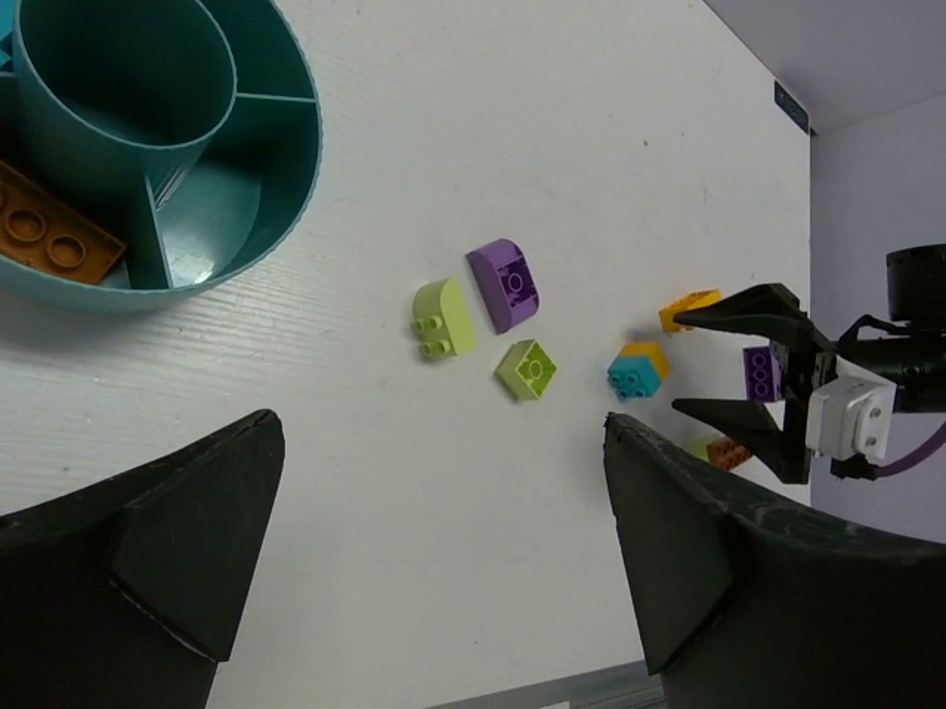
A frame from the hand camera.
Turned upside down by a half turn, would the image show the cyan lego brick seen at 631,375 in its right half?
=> no
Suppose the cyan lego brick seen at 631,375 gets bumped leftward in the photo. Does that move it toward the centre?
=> yes
